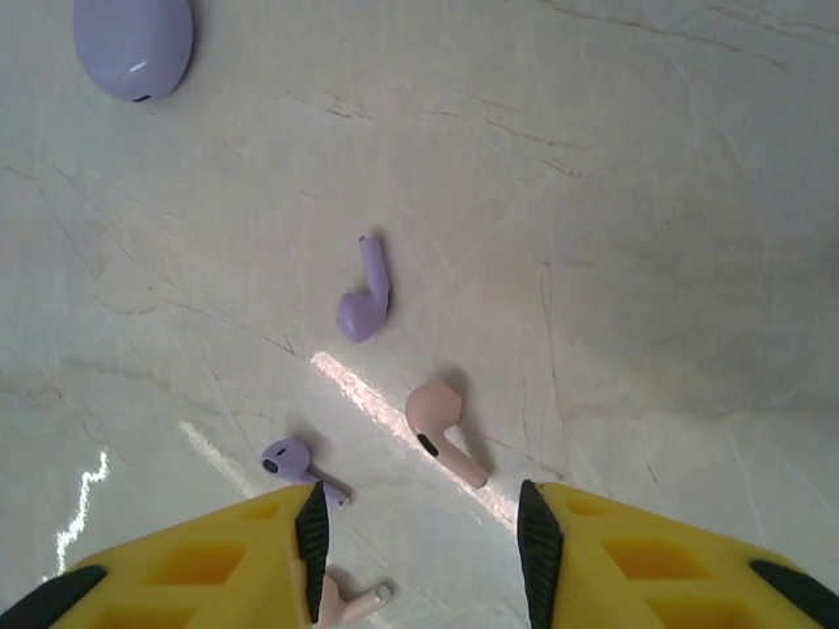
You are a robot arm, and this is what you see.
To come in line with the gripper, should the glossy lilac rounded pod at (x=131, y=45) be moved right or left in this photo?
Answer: right
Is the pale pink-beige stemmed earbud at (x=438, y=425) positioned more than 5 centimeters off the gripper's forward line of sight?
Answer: No.
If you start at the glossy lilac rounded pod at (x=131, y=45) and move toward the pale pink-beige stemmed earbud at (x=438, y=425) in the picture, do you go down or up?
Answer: down
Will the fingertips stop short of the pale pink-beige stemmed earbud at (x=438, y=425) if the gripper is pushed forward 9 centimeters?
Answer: No.
